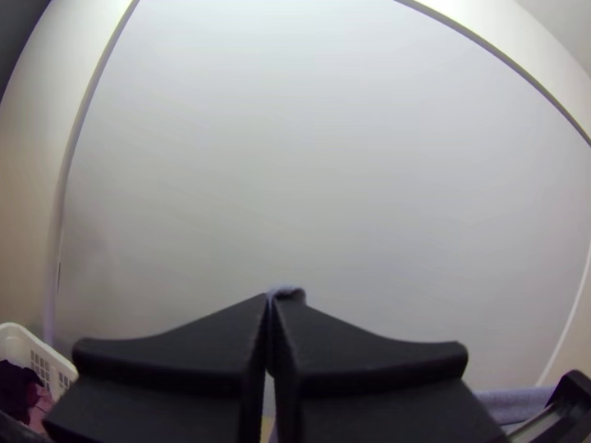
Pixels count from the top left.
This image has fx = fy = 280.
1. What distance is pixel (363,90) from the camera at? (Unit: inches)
25.2 inches.
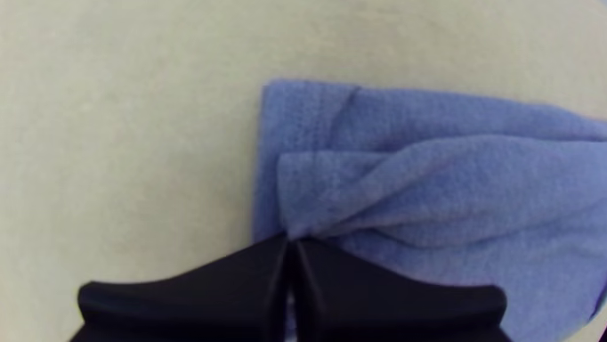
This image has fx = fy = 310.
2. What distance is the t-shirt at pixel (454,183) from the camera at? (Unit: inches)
4.9 inches.
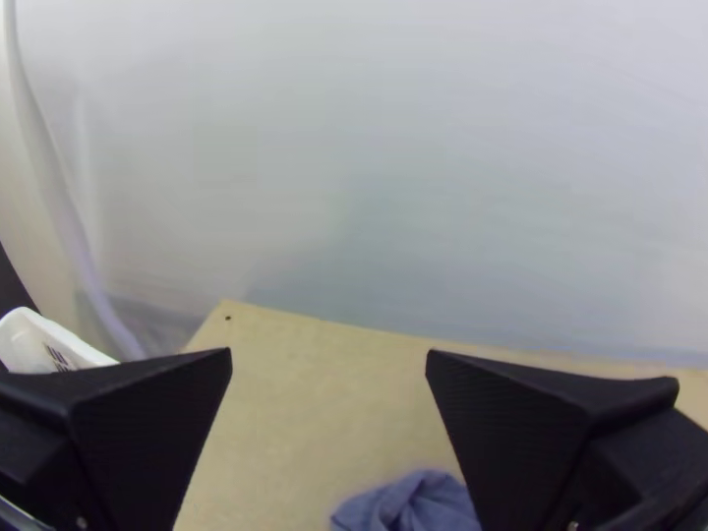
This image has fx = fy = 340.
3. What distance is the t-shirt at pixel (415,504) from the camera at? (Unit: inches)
6.6 inches.
